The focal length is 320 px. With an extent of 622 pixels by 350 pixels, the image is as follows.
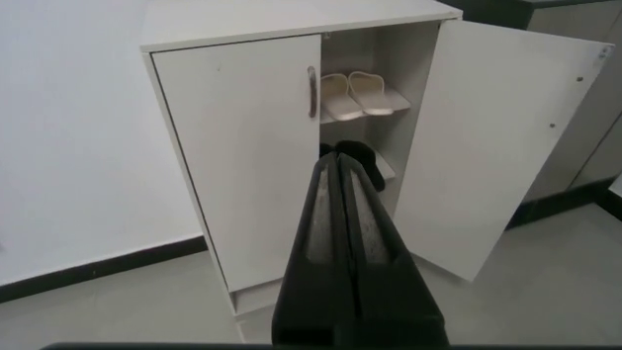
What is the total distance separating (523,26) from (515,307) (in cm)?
67.5

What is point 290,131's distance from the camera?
483 millimetres

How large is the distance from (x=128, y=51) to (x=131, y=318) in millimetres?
607

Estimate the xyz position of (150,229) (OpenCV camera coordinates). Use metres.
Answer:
(-0.405, 0.139, 0.824)

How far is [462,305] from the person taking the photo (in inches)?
32.25

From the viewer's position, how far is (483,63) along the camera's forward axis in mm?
467

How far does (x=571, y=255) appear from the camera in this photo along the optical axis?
0.932 metres

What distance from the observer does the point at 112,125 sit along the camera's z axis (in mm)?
630

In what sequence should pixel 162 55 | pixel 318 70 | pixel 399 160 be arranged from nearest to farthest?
pixel 162 55 → pixel 318 70 → pixel 399 160

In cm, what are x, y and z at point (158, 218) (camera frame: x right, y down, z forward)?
(-37.8, 10.7, 80.9)

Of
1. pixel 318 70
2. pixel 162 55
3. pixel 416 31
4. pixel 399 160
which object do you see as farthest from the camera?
pixel 399 160

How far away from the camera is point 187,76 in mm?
381

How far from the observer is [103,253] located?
0.821m

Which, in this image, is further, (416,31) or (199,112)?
(416,31)

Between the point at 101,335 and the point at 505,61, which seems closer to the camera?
the point at 505,61

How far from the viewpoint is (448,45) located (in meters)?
0.479

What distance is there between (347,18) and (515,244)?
0.872m

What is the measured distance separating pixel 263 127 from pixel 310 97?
0.253 ft

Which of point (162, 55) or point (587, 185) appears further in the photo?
point (587, 185)

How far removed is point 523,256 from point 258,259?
771 mm

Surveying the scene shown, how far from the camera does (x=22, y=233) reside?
28.27 inches

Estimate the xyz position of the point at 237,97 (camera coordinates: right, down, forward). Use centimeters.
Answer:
(-9.4, -9.9, 42.0)

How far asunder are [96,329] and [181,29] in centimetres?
74.2
